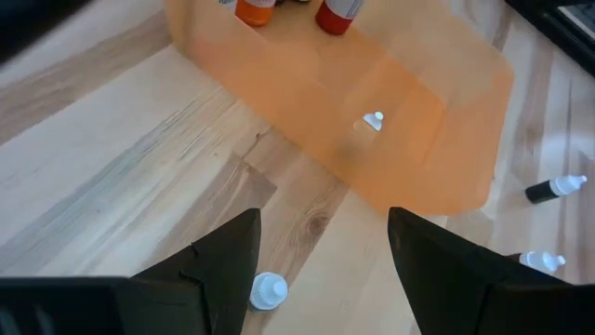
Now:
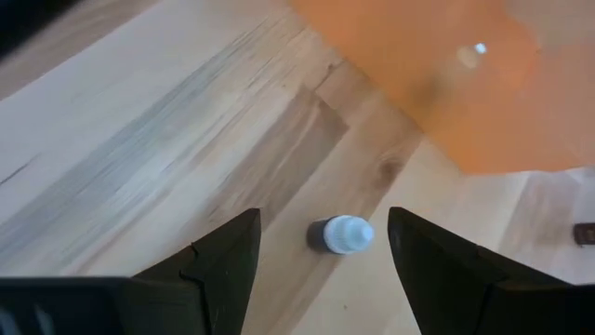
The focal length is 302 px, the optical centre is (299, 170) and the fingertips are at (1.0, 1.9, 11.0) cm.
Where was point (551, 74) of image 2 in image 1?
[454, 129]
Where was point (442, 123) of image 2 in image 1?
[360, 178]
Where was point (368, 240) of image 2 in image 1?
[281, 295]
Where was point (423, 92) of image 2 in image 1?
[341, 152]
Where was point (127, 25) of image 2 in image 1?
[64, 111]
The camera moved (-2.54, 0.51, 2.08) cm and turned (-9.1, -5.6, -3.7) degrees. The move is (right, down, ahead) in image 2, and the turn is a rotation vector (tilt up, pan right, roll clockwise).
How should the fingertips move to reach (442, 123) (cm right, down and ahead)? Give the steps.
In image 1: (360, 178)
Lens distortion: small
Corrected for the turn = (360, 178) rotated by (9.1, 5.6, 3.7) degrees = (393, 134)
Parallax in x = 393 − 442 = -49 px
Pixels from centre = 393 − 299 = 94 px
Depth = (focal length × move right − pixels from centre × move ahead) / parallax = (302 × (-2.54) − 94 × 2.08) / (-49) = (-767.08 − 195.52) / (-49) = -962.6 / (-49) = 19.6 cm
Right of the camera = (x − centre x) × depth / focal length = (442 − 299) × 19.6 / 302 = 9.3 cm
Down from the camera = (y − centre y) × depth / focal length = (123 − 170) × 19.6 / 302 = -3.1 cm
From the fingertips = (right, down, depth) − fingertips = (9.3, -3.1, 19.6) − (1.0, 1.9, 11.0) = (8.3, -5.0, 8.6) cm
Is that point where the fingertips would close? no
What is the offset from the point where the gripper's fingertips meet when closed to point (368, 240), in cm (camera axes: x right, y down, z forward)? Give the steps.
In image 1: (281, 295)
Lens distortion: small
Corrected for the turn = (281, 295) rotated by (9.1, 5.6, 3.7) degrees = (305, 241)
Parallax in x = 305 − 368 = -63 px
Pixels from centre = 305 − 299 = 6 px
Depth = (focal length × move right − pixels from centre × move ahead) / parallax = (302 × (-2.54) − 6 × 2.08) / (-63) = (-767.08 − 12.48) / (-63) = -779.56 / (-63) = 12.4 cm
Right of the camera = (x − centre x) × depth / focal length = (368 − 299) × 12.4 / 302 = 2.8 cm
Down from the camera = (y − centre y) × depth / focal length = (240 − 170) × 12.4 / 302 = 2.9 cm
From the fingertips = (right, down, depth) − fingertips = (2.8, 2.9, 12.4) − (1.0, 1.9, 11.0) = (1.8, 1.0, 1.4) cm
Is that point where the fingertips would close? maybe
